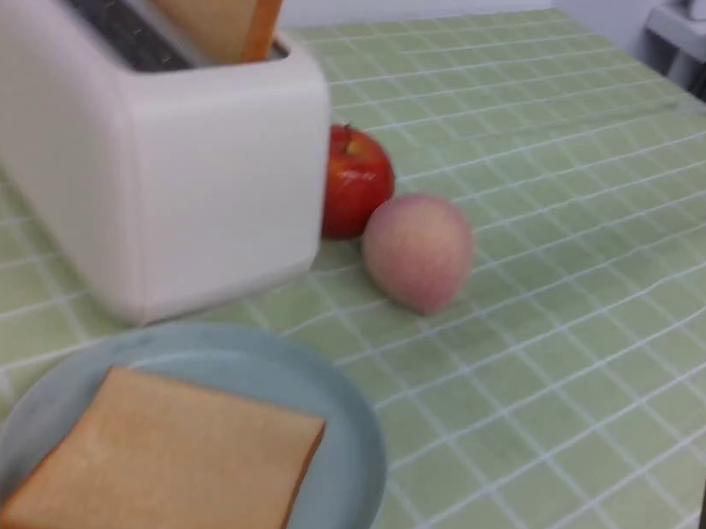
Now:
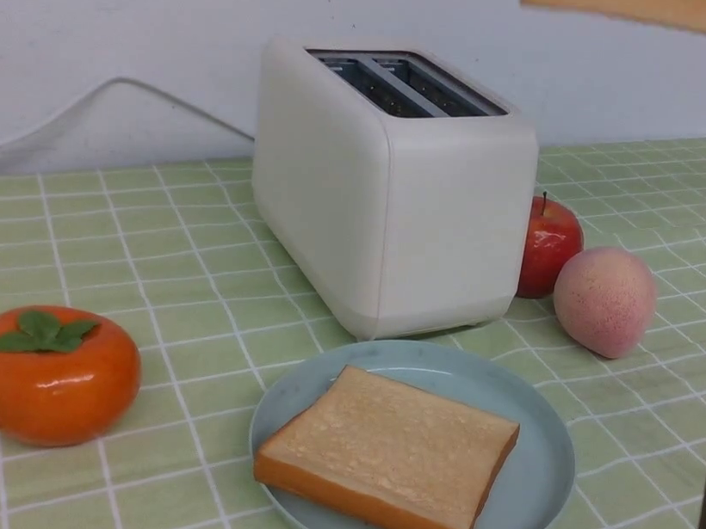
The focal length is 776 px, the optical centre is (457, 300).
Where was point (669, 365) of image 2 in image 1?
[488, 314]
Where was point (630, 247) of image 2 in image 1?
[450, 162]
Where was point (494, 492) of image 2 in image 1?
[296, 510]
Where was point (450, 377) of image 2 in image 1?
[245, 361]
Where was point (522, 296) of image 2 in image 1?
[327, 240]
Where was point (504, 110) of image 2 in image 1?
[284, 49]
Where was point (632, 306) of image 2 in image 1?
[447, 263]
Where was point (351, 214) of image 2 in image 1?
[99, 186]
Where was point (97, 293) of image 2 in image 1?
out of view
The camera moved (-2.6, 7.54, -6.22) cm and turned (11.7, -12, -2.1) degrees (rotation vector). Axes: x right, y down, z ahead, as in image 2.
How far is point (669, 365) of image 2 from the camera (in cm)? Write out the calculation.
In image 1: (488, 314)
Lens distortion: small
Without the rotation = (488, 314) rotated by (-11.7, 12, 2.1) degrees = (655, 483)
Shift in y = 483 − 365 = 118 px
Pixels from centre = 483 − 300 = 183 px
Depth = (focal length × move down − pixels from centre × move ahead) / shift = (776 × 7.54 − 183 × (-6.22)) / 118 = (5851.04 − (-1138.26)) / 118 = 6989.3 / 118 = 59.2 cm
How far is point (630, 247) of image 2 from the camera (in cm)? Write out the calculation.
In image 1: (450, 162)
Lens distortion: small
Without the rotation = (450, 162) rotated by (-11.7, 12, 2.1) degrees = (616, 324)
Shift in y = 324 − 247 = 77 px
Pixels from centre = 324 − 300 = 24 px
Depth = (focal length × move down − pixels from centre × move ahead) / shift = (776 × 7.54 − 24 × (-6.22)) / 77 = (5851.04 − (-149.28)) / 77 = 6000.32 / 77 = 77.9 cm
